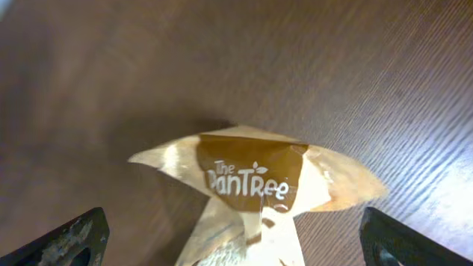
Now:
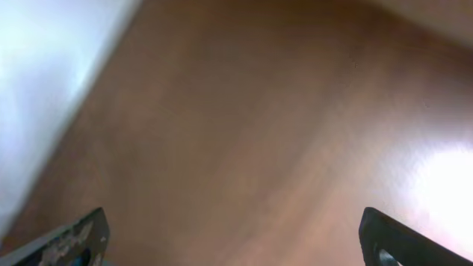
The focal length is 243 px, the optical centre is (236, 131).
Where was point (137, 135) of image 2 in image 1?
[96, 154]
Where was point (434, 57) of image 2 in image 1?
out of view
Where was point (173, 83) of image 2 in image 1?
[172, 52]
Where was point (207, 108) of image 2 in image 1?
[241, 108]
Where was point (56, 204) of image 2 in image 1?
out of view
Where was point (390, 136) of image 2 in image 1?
out of view
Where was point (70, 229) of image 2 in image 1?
on the gripper
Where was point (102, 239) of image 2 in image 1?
on the gripper
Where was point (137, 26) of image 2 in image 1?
out of view
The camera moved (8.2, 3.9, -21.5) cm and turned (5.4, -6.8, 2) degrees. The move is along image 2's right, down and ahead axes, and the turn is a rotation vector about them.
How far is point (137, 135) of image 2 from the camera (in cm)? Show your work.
In image 1: (96, 154)
Lens distortion: small
Corrected for the turn = (96, 154) rotated by (-5.4, 6.8, -2) degrees = (132, 180)
Disparity in y = 180 − 135 = 45 px
Pixels from centre = 180 − 131 = 49 px
Depth = (focal length × move down − pixels from centre × move ahead) ÷ disparity = (243 × 3.9 − 49 × (-21.5)) ÷ 45 = (947.7 − (-1053.5)) ÷ 45 = 2001.2 ÷ 45 = 44.5 cm
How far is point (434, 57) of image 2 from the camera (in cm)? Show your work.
In image 1: out of view, so can't triangulate
Depth ≈ 37.1 cm
